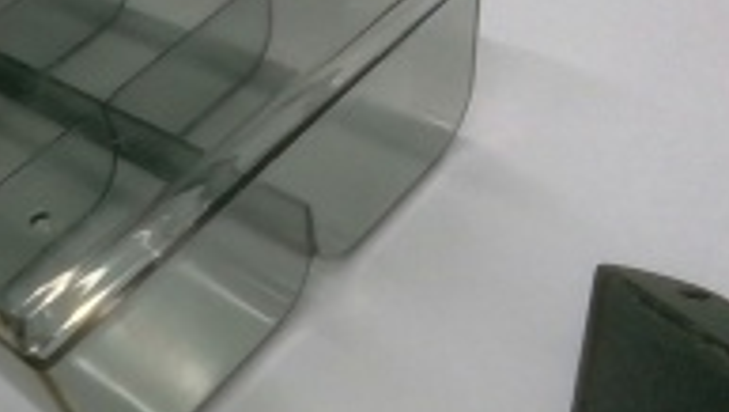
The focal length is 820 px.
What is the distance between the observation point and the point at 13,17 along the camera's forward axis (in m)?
0.219

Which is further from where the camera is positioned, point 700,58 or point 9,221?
point 700,58

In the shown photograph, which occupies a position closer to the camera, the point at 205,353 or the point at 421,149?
the point at 205,353

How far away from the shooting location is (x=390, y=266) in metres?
0.181

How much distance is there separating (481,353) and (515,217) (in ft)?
0.121

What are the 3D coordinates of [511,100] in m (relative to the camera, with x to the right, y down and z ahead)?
(0.035, -0.026, 0.216)

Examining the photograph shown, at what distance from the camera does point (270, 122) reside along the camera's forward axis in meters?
0.147

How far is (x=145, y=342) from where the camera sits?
132 millimetres

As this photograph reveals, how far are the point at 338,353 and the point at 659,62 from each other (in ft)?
0.374

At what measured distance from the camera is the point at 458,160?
20.2 cm

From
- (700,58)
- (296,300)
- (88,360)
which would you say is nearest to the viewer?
(88,360)

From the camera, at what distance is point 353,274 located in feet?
0.591

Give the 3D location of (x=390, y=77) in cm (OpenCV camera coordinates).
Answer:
(0.4, -2.5, 16.5)

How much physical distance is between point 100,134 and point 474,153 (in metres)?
0.089

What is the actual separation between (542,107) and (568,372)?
0.075 m

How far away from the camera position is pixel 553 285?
0.177 metres

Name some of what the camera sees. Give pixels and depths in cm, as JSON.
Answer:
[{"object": "box", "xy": [179, 96], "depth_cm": 20.4}]

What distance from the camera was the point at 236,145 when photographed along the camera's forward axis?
0.469ft
